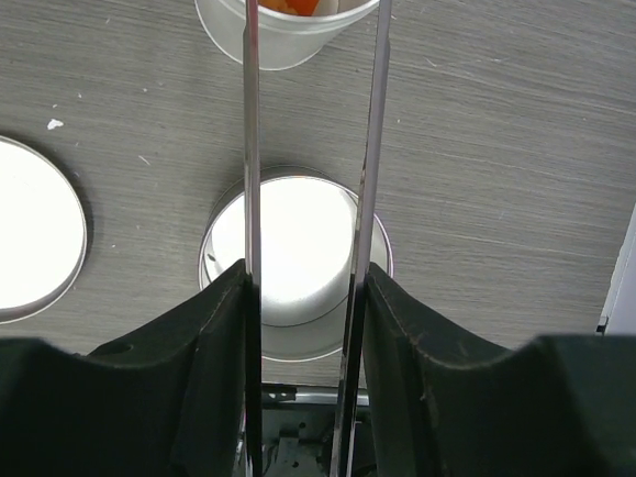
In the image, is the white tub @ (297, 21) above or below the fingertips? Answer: The white tub @ (297, 21) appears above the fingertips in the image.
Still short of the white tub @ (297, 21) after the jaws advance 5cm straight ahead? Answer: Yes
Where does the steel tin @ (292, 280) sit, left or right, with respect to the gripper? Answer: In the photo, the steel tin @ (292, 280) is found to the left of the gripper.
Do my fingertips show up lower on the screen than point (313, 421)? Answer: No.
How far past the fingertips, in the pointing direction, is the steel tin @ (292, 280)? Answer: Along the tool axis, the steel tin @ (292, 280) sits beyond the tool tip by 11.0cm.
